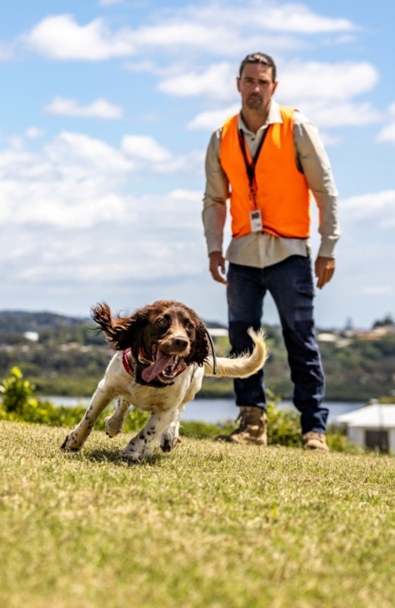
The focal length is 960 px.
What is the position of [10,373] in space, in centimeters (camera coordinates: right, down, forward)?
(-259, 96, 1333)

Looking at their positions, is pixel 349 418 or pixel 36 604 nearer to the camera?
pixel 36 604

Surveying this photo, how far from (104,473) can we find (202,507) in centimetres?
93

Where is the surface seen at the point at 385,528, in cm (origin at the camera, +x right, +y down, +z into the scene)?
(87, 104, 447)

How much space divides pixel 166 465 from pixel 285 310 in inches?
141

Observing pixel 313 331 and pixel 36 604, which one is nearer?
pixel 36 604

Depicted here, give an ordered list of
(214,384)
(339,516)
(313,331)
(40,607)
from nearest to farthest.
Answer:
(40,607) → (339,516) → (313,331) → (214,384)

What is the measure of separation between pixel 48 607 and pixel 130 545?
2.35 ft

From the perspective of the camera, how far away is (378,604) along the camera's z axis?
325 cm

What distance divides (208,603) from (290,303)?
6468 millimetres

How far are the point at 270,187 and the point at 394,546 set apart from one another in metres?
5.77

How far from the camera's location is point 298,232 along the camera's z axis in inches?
372

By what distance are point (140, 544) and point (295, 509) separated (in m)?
1.27

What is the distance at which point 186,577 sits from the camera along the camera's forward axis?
3.26 metres

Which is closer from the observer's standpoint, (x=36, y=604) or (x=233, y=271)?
(x=36, y=604)

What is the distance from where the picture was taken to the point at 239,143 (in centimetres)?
955

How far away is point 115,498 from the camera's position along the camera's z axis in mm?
4355

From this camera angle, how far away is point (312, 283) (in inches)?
374

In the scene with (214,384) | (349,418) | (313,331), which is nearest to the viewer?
(313,331)

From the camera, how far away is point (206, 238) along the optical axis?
33.3ft

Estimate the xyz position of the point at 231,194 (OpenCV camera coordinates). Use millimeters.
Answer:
(349, -1135, 9953)

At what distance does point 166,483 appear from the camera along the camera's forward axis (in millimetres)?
4996

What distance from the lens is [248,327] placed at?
31.7 ft
